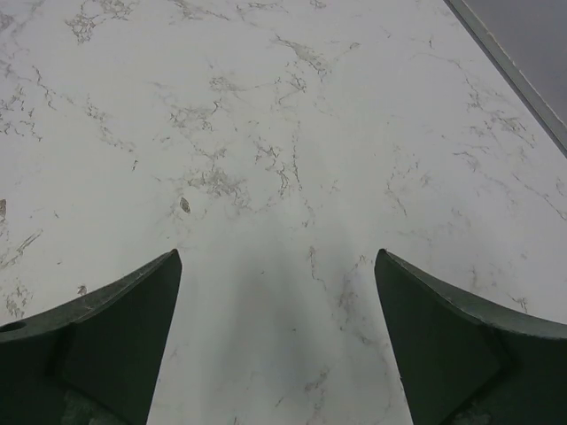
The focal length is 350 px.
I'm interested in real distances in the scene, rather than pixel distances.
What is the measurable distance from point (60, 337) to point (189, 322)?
0.13 meters

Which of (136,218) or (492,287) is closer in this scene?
(492,287)

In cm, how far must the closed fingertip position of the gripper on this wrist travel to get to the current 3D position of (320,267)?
6.9

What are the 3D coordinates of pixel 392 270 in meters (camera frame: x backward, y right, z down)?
(-0.130, 0.041, 0.022)

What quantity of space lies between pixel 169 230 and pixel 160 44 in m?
0.20

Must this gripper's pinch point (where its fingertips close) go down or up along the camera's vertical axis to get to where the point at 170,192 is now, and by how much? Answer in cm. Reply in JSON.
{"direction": "up", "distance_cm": 3.5}

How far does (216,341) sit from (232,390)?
27 mm

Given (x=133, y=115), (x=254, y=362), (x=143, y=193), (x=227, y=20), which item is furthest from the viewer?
(x=227, y=20)

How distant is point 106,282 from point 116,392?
132 mm

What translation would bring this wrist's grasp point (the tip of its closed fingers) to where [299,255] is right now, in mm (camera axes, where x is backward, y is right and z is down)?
(-68, 13, 6)

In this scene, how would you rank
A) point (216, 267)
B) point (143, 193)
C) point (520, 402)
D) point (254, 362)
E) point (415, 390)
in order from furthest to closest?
point (143, 193) > point (216, 267) > point (254, 362) > point (415, 390) > point (520, 402)

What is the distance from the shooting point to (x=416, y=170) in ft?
0.81

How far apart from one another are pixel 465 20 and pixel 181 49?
28.6 centimetres

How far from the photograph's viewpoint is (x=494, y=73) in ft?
0.99

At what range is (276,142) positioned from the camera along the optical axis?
0.26 m

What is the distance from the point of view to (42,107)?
0.941 feet

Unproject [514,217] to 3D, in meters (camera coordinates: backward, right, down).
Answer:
(-0.227, 0.154, 0.003)

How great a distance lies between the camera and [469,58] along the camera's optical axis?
0.31 meters

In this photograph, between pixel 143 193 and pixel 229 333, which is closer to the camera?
pixel 229 333

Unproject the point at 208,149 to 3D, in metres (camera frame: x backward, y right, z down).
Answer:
(-0.261, -0.055, -0.048)

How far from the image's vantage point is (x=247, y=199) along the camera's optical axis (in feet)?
0.78

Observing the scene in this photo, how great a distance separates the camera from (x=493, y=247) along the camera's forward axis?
217mm

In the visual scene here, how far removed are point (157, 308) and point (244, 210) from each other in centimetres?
11.9

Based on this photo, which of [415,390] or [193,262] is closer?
[415,390]

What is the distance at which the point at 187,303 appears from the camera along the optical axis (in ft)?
0.66

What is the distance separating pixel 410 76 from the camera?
11.75 inches

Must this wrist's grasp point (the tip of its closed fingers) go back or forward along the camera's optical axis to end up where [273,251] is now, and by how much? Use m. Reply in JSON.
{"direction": "forward", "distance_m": 0.069}
